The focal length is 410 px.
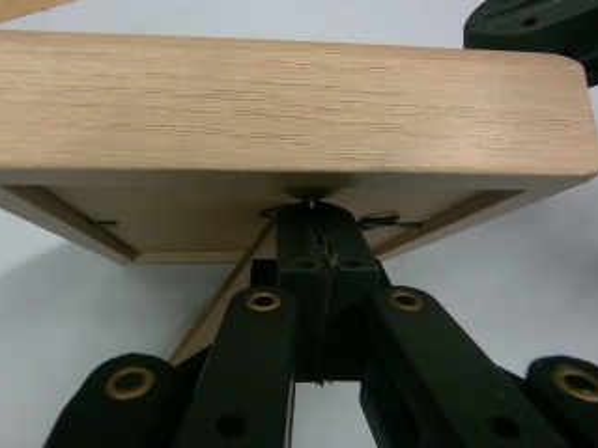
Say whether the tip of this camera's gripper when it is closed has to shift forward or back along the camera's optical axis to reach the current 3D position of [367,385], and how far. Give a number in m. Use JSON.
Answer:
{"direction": "back", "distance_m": 0.035}

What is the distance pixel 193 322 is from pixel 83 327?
4.4cm

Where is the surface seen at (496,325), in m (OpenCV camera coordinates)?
(0.085, 0.044, 0.182)

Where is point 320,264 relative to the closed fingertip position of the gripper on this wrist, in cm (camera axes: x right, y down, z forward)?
(0.2, 0.0, -4.0)

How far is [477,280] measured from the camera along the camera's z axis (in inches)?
7.66

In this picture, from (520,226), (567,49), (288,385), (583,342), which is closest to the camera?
(288,385)

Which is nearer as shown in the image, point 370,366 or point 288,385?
point 288,385

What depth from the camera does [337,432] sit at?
0.485ft

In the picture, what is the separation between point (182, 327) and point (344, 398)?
7.0cm

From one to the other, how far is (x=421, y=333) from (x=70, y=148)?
0.201 ft

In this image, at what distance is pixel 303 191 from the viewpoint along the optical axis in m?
0.09

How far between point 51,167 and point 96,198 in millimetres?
29

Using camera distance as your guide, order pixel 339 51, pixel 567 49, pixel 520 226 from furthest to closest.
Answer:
pixel 520 226 > pixel 567 49 > pixel 339 51

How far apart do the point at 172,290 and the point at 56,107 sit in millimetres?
120

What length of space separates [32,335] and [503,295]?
203mm

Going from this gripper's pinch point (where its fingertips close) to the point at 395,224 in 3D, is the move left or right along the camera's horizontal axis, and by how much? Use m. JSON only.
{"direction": "right", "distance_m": 0.027}

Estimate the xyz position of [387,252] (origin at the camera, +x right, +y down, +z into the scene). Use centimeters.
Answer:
(3.7, 1.2, 17.3)

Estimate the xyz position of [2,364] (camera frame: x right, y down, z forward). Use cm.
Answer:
(-11.2, 5.4, 14.5)

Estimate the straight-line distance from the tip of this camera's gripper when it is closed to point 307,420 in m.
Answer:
0.07

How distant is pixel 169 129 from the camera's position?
65mm

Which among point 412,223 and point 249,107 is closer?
point 249,107

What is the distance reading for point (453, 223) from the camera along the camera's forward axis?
0.12m

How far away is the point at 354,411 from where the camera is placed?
15.3 cm

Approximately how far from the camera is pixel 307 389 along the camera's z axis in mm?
155

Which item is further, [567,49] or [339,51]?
[567,49]

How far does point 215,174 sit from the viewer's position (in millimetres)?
67

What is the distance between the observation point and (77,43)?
0.07m
